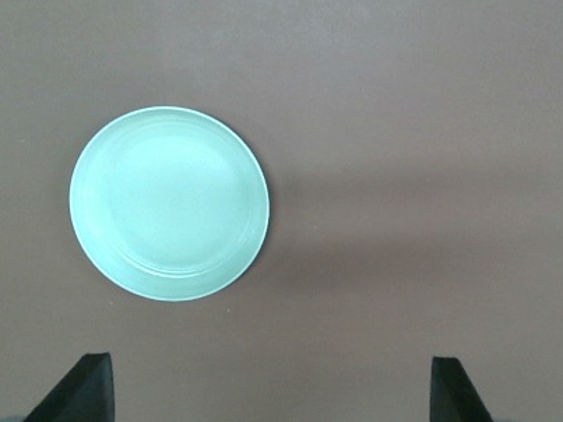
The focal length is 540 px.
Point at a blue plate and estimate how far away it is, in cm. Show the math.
Position in the image: (168, 199)
Endpoints: (98, 133), (239, 274)
Apparent span = sqrt((239 - 98)^2 + (274 - 133)^2) = 199 px
Actual span: about 19.7 cm
Depth = focal length * actual span / apparent span = 540 * 19.7 / 199 = 53.5 cm
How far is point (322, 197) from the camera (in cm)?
55.4
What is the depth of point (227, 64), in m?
0.534
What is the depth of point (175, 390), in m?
0.595
